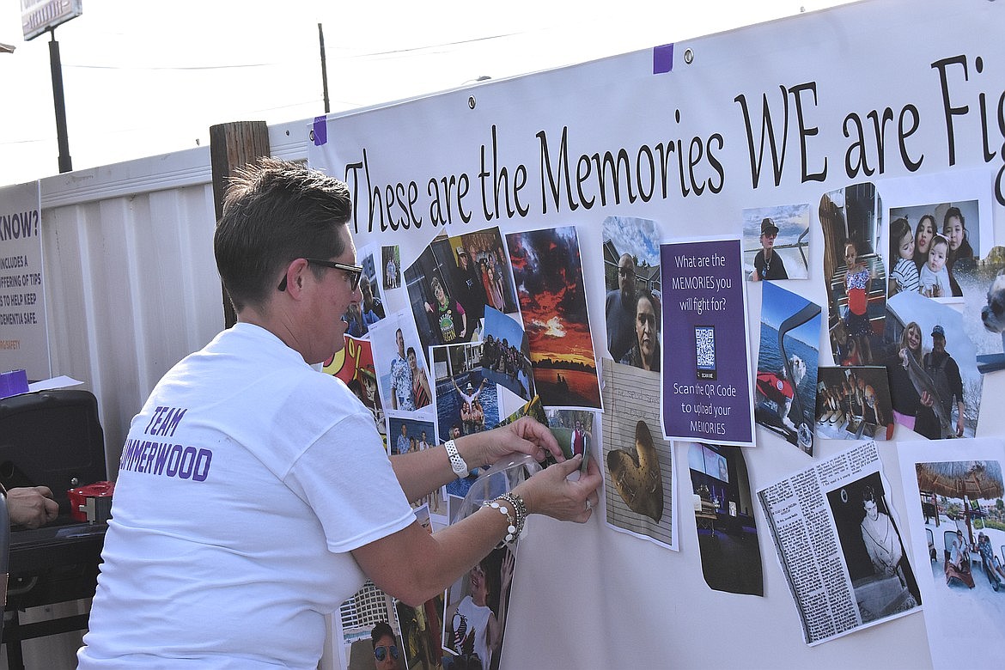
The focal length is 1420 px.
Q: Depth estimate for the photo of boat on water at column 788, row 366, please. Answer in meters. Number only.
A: 1.874
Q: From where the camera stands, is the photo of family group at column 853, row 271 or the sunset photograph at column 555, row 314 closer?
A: photo of family group
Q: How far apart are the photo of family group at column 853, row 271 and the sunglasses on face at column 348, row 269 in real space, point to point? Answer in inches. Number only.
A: 27.1
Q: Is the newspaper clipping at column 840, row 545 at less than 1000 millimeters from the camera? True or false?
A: false
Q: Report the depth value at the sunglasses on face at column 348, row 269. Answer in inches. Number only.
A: 78.1
